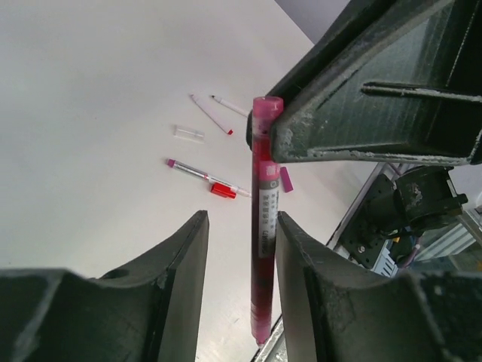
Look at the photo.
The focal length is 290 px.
[request] Suppose you list the objects from nearest to farthest relative to the camera. Is the magenta cap at 286,180 listed later than the magenta pen at 263,227?
A) yes B) no
[reply] A) yes
[request] Would the magenta cap at 286,180 need a longer hook than the magenta pen at 263,227 to pull it in to the camera?
A) yes B) no
[reply] A) yes
